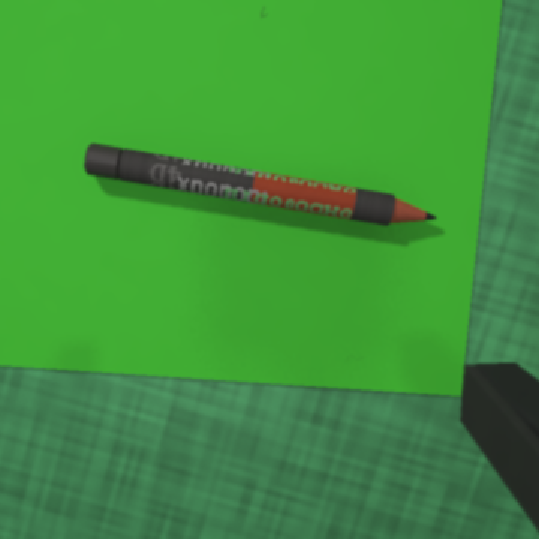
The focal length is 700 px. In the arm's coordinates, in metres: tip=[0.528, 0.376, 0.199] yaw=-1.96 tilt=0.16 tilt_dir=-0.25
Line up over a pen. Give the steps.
Pen: at (249, 186)
Going straight down, the gripper lands at: (230, 304)
Gap right in the picture ≈ 0.008 m
Gap up in the picture ≈ 0.041 m
Picture right, in the arm's axes = (cos(yaw), sin(yaw)) = (cos(-1.96), sin(-1.96)) = (-0.379, -0.925)
Picture up, in the arm's axes = (-sin(yaw), cos(yaw)) = (0.925, -0.379)
Move = gap right × picture right + gap up × picture up = 0.008 × (-0.379, -0.925) + 0.041 × (0.925, -0.379) = (0.035, -0.023) m
New position = tip + move = (0.528, 0.376) + (0.035, -0.023) = (0.563, 0.353) m
Distance to move = √(0.035² + (-0.023)²) = 0.042 m
Lined up to begin with (within 0.02 m)? 0.042 ≥ 0.02, so no
